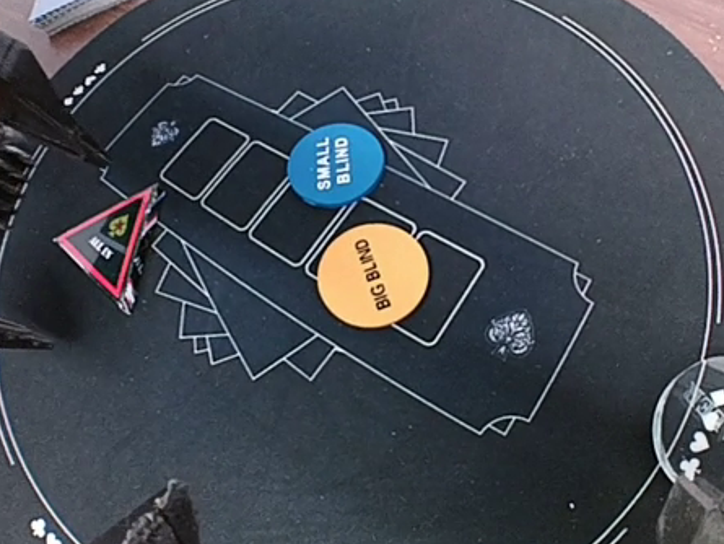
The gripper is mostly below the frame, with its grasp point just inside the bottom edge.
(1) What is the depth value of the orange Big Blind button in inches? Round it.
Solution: 9 inches.
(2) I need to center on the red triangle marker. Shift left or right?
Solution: Left.
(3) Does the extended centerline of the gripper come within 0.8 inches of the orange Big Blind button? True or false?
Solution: False.
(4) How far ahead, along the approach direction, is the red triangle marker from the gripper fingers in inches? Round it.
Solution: 7 inches.
